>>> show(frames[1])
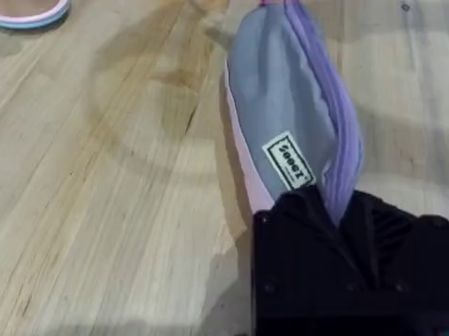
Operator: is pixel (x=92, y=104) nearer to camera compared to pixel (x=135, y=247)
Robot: No
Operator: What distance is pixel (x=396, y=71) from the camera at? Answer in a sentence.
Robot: Pixel (x=396, y=71) appears at a camera distance of 38.0 cm.
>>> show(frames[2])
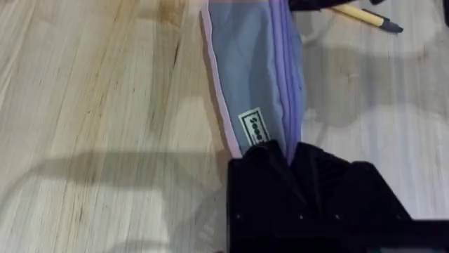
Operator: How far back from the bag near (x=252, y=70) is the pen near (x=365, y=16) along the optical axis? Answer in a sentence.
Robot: The depth offset of the pen near (x=365, y=16) relative to the bag near (x=252, y=70) is 13.3 cm.
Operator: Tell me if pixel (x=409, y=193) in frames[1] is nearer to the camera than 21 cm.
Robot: No
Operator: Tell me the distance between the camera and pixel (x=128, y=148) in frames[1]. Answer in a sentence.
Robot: The z-distance from the camera to pixel (x=128, y=148) in frames[1] is 27.4 cm.
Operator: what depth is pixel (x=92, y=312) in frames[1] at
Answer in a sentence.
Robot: Measured from the camera, pixel (x=92, y=312) in frames[1] is 21.4 cm away.
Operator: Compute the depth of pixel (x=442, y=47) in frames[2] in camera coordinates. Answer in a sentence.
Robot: From the look of it, pixel (x=442, y=47) in frames[2] is 37.1 cm from the camera.
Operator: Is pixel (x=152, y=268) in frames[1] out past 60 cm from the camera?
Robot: No
